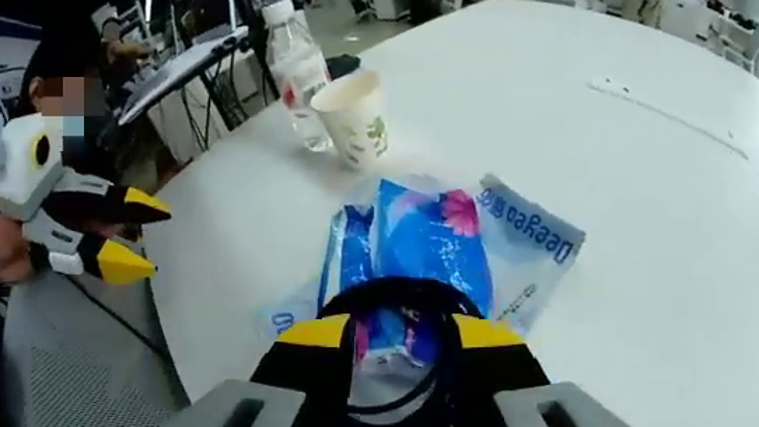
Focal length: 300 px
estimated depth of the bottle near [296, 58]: 10 inches
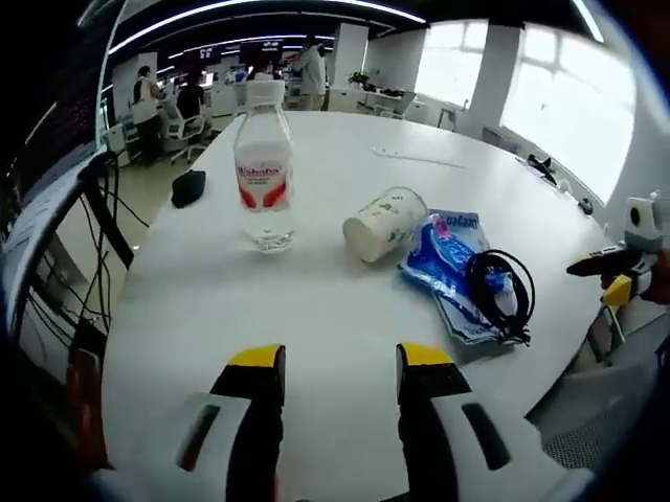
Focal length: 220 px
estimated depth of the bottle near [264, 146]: 6 inches
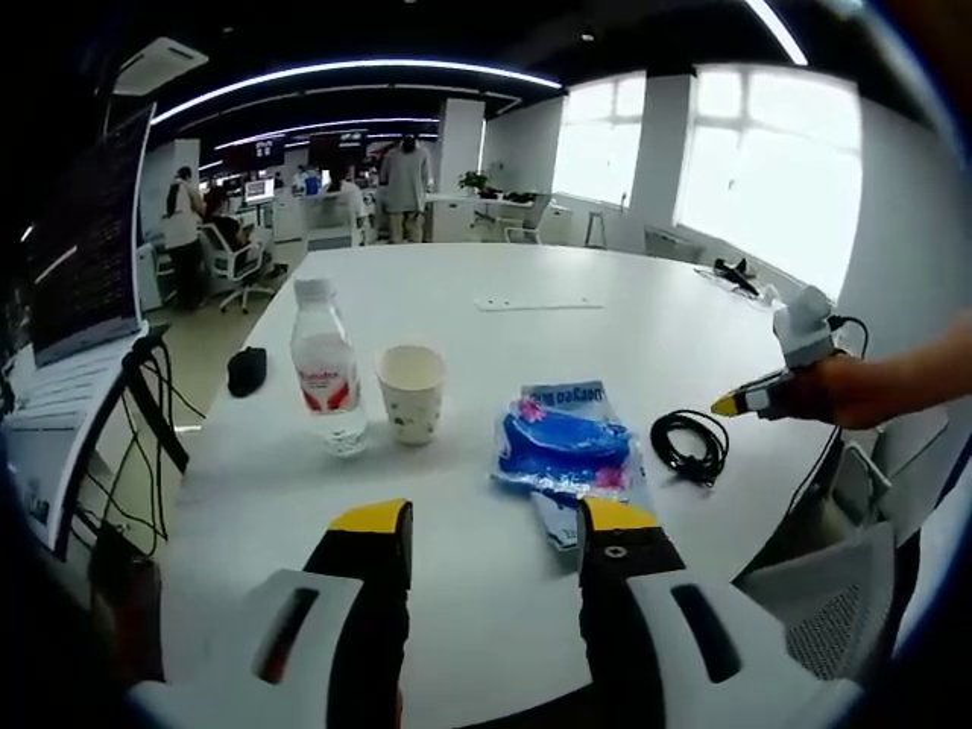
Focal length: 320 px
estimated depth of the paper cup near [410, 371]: 12 inches
